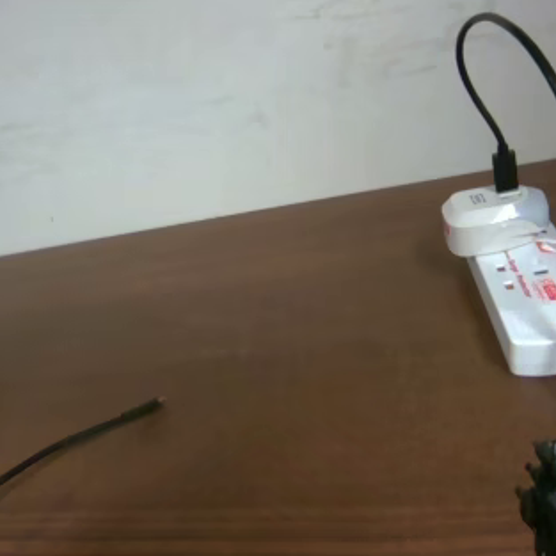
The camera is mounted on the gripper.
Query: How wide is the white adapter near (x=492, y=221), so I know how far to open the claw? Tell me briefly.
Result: Around 4.6 centimetres, I'd say.
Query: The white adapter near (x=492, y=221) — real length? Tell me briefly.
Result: I'd say 7.2 centimetres.
